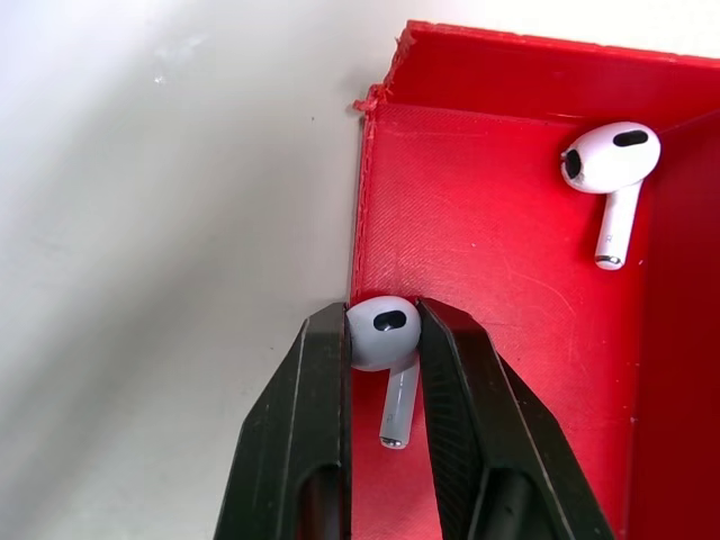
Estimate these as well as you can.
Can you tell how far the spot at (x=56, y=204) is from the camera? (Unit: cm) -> 10.0cm.
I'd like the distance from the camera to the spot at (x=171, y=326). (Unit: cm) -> 10.1cm.
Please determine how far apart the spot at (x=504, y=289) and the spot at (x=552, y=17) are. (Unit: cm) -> 6.8cm.
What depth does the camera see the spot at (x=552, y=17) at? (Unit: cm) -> 10.7cm.
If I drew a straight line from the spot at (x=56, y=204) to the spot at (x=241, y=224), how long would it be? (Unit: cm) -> 4.2cm.
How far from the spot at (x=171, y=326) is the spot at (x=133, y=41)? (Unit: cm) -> 6.7cm.
